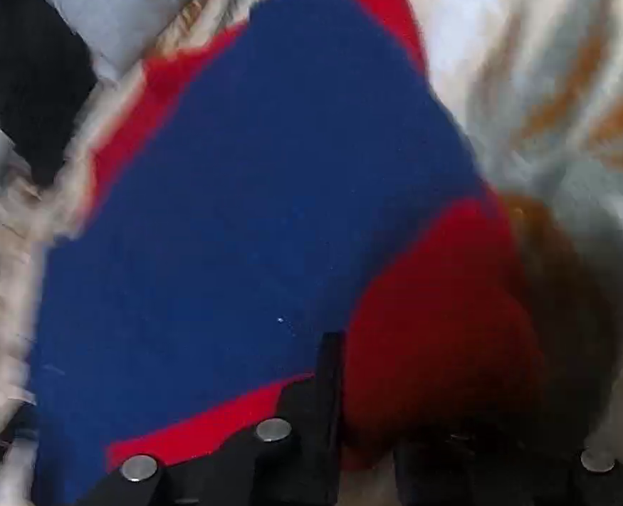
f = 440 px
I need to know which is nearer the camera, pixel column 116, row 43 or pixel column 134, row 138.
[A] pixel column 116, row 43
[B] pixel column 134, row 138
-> B
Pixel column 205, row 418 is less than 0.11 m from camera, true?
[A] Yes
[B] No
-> B
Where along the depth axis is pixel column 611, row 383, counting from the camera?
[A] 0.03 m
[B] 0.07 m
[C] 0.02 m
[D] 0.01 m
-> B
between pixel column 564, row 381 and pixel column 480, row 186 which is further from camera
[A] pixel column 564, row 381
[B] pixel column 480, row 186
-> B
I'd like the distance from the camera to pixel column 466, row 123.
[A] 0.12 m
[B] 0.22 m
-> A
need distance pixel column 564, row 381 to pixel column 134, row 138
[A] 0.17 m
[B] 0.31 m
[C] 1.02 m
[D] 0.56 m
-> B
